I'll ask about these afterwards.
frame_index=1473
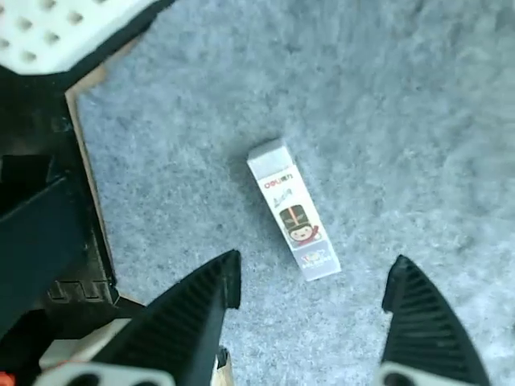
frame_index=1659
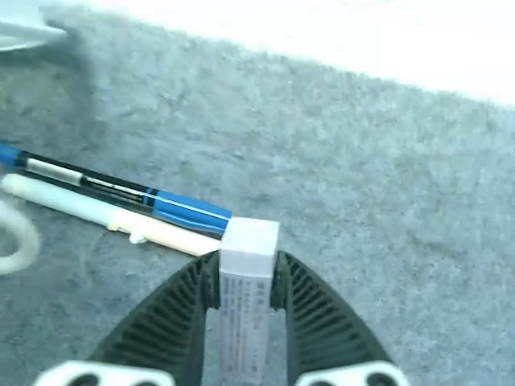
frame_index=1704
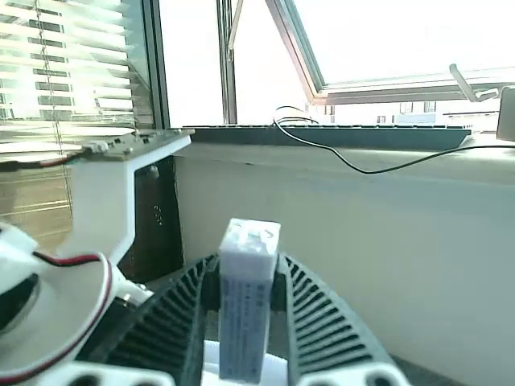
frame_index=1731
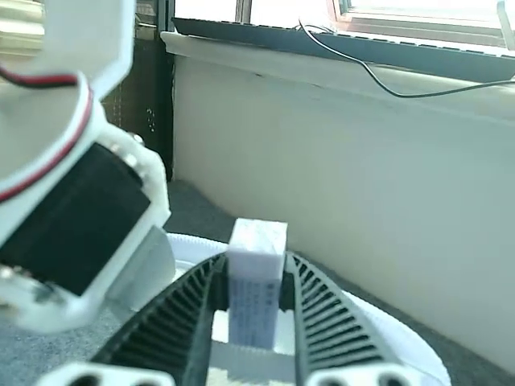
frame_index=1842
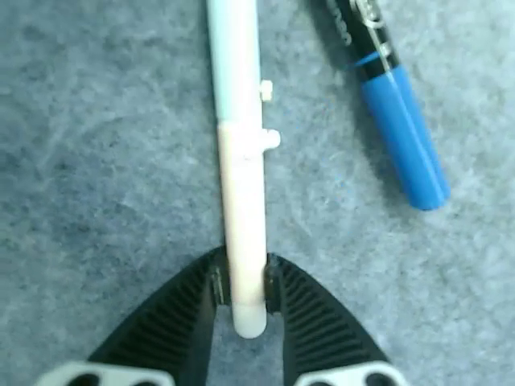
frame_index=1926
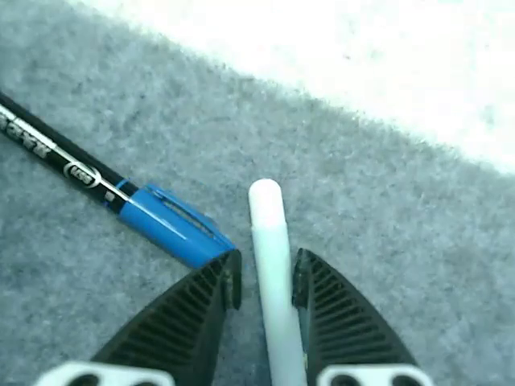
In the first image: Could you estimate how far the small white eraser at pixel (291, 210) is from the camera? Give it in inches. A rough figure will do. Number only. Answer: 6
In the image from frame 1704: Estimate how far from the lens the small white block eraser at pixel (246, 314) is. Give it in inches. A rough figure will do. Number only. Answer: 5
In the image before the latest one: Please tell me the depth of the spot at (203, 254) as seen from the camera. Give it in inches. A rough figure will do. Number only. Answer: 5
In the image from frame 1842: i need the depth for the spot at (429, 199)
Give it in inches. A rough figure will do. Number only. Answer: 4
